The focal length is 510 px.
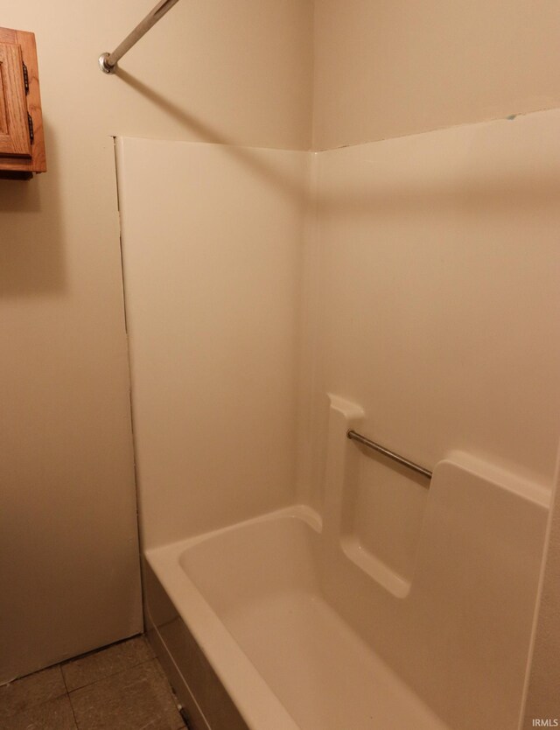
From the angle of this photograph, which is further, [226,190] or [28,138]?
[226,190]

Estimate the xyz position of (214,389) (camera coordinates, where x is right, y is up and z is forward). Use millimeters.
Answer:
(-231, -85, 1809)

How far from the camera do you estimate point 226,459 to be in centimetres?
189

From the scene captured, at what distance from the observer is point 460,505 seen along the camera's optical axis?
1320 millimetres

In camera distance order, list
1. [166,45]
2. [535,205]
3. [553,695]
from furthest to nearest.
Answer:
1. [166,45]
2. [535,205]
3. [553,695]

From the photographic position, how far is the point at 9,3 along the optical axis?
130 centimetres

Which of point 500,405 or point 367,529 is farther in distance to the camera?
point 367,529

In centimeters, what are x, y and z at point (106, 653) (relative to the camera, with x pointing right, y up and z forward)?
(-62, -102, 181)

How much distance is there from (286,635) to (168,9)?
6.09 feet

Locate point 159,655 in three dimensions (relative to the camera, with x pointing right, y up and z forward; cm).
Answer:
(-42, -101, 178)

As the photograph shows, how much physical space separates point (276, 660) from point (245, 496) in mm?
561

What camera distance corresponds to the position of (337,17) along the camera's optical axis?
1.66 metres

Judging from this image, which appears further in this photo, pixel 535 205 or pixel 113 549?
pixel 113 549

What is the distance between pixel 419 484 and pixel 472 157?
0.90m

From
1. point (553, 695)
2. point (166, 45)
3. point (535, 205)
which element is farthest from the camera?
point (166, 45)

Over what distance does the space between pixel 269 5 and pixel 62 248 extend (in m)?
1.03

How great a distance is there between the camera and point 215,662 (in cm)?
131

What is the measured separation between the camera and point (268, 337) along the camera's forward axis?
1.88 m

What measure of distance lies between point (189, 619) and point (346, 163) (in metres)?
1.49

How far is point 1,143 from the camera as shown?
1.17m

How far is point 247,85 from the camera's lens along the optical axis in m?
1.68

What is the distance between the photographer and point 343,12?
5.34 feet

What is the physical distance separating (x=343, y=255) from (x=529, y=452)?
87cm
